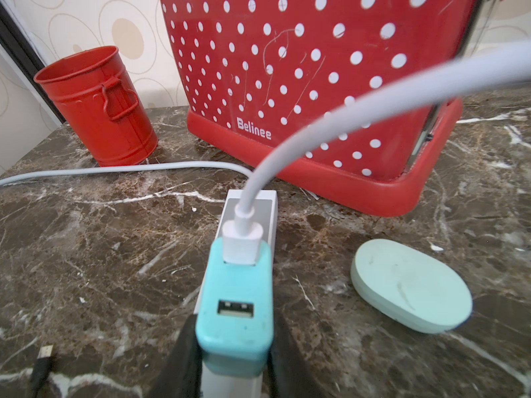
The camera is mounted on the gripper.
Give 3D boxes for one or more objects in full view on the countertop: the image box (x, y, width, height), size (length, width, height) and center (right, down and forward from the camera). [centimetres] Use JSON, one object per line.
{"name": "mint green oval case", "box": [351, 239, 121, 95], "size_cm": [5.7, 4.1, 2.7], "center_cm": [8.5, 5.3, 15.5]}

